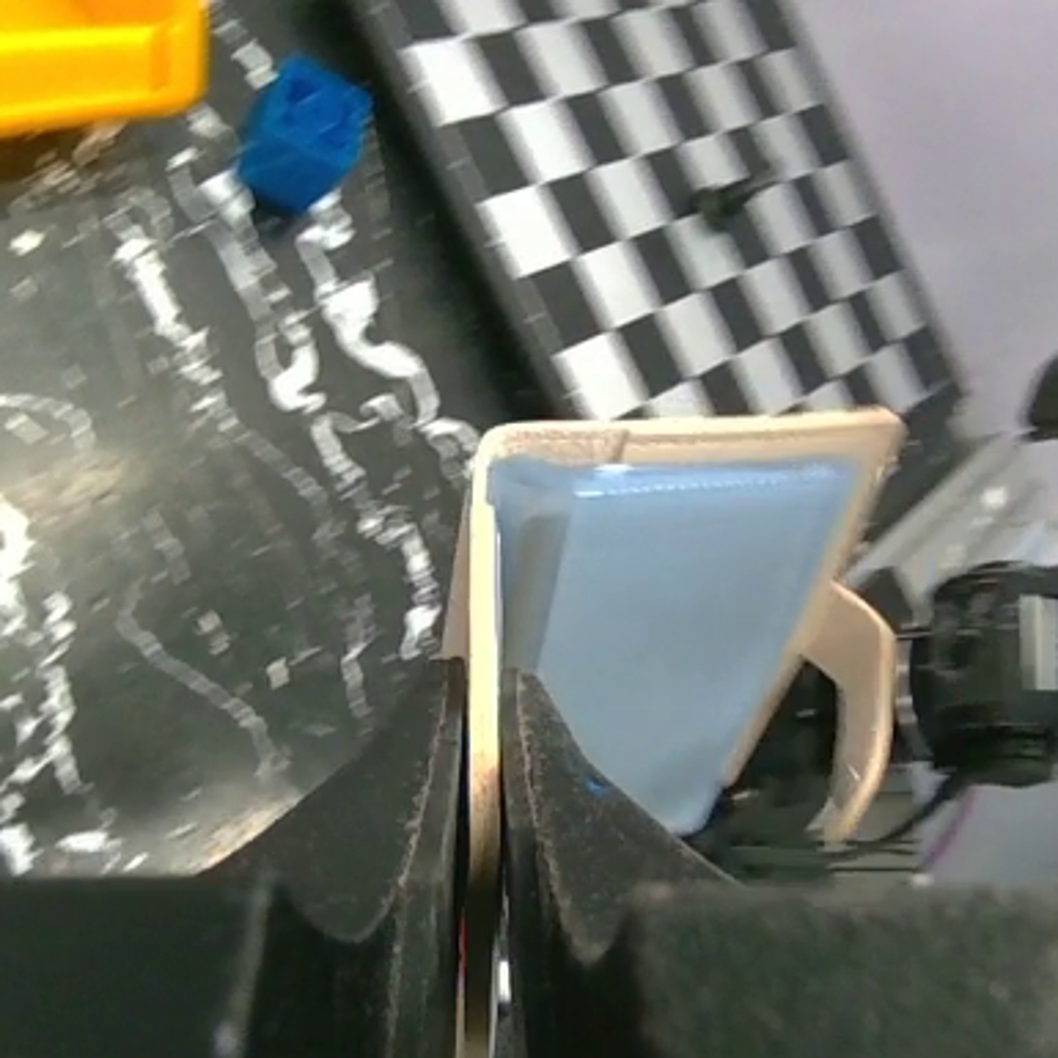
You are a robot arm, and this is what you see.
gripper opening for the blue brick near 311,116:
4.0 cm
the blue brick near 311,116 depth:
38.9 cm
